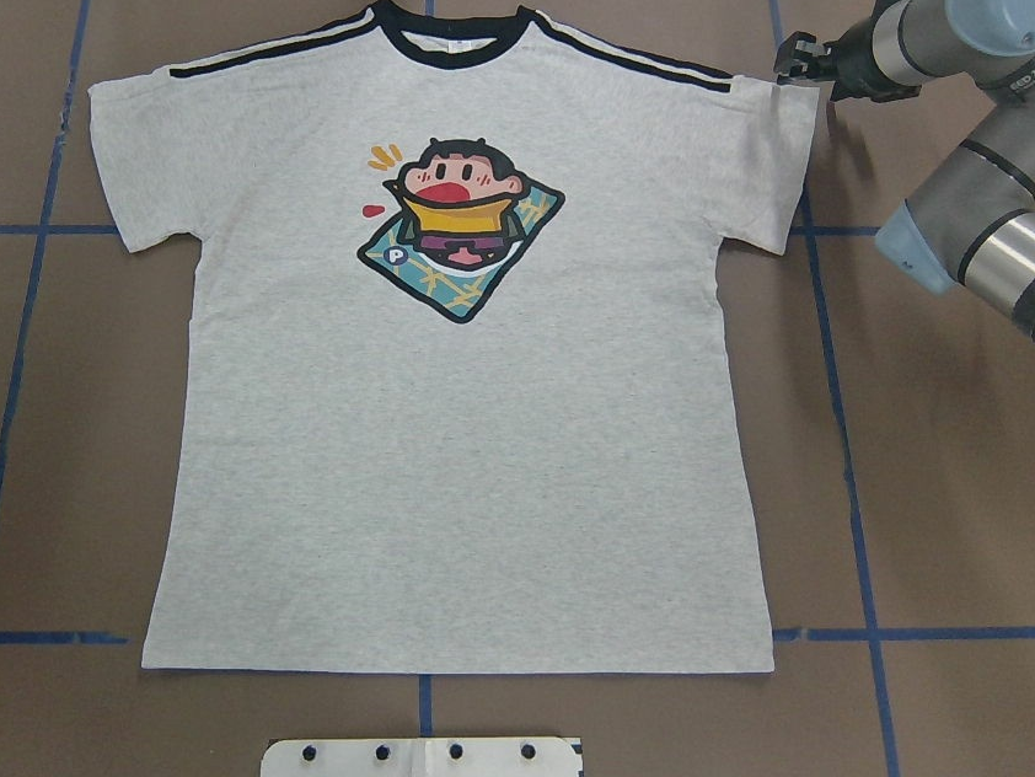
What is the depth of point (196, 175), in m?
0.909
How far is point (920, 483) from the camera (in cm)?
81.5
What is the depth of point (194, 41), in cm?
98.1
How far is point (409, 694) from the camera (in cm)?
74.0
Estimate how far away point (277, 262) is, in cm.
88.2
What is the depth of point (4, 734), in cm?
72.7
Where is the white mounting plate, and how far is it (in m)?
(352, 756), 0.708 m
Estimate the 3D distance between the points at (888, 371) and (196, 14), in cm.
84.6
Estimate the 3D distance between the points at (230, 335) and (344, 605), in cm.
28.5
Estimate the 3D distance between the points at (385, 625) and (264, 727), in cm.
13.0
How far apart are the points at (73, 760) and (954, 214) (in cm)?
84.9
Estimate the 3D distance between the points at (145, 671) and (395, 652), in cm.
21.5
